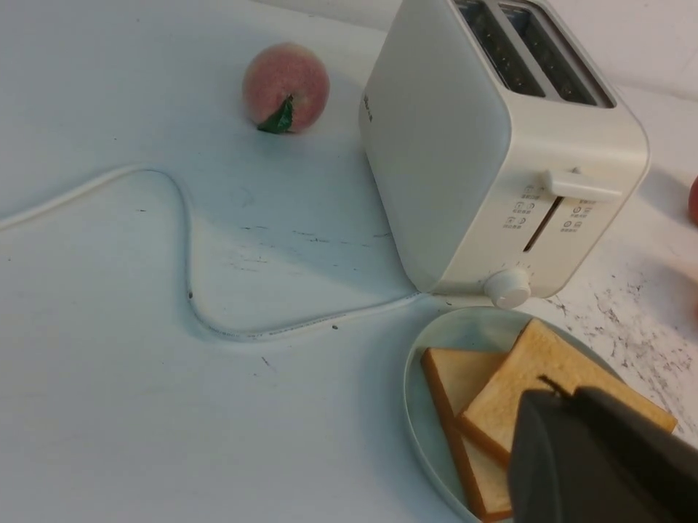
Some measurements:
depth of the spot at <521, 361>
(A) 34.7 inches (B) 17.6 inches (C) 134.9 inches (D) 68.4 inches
(B)
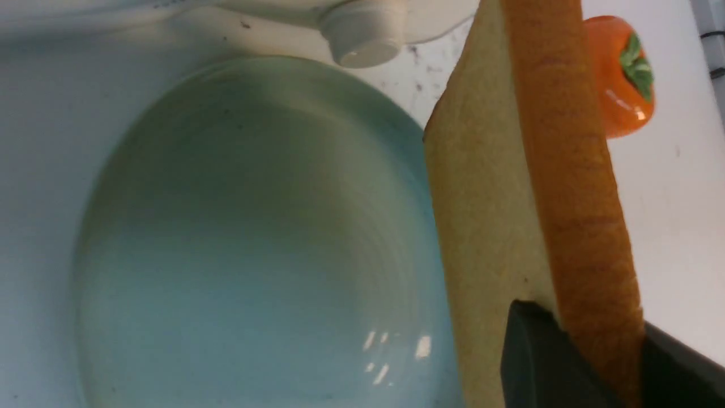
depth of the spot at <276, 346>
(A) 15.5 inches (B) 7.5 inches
(B)
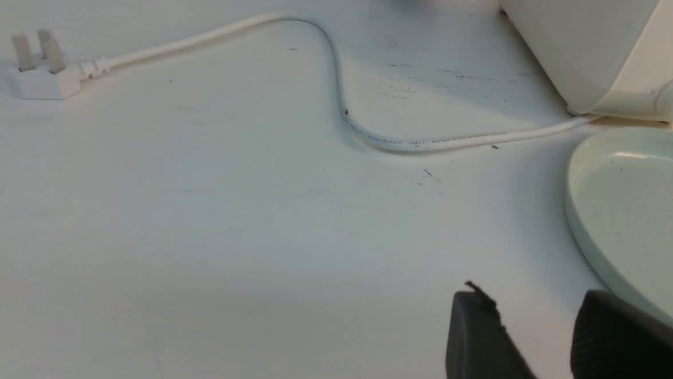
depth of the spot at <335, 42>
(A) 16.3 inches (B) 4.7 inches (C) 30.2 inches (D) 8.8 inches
(A)
